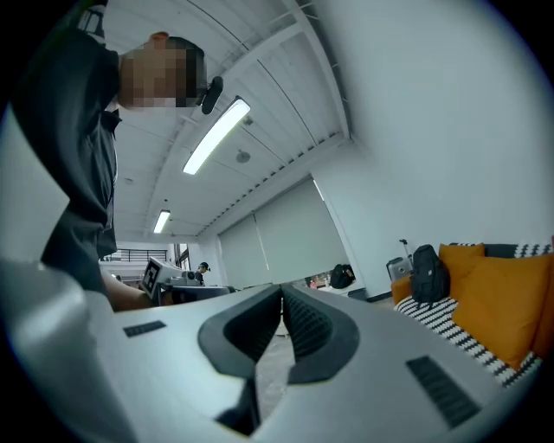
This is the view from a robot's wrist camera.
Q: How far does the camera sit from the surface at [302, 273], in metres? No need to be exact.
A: 2.25 metres
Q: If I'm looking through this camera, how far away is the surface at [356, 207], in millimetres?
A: 1787 millimetres
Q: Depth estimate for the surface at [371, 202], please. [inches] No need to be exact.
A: 66 inches
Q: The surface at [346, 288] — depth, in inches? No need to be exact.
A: 69 inches
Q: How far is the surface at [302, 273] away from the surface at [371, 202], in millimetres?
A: 1653 millimetres
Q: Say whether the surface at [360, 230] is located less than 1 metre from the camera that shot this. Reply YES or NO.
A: NO
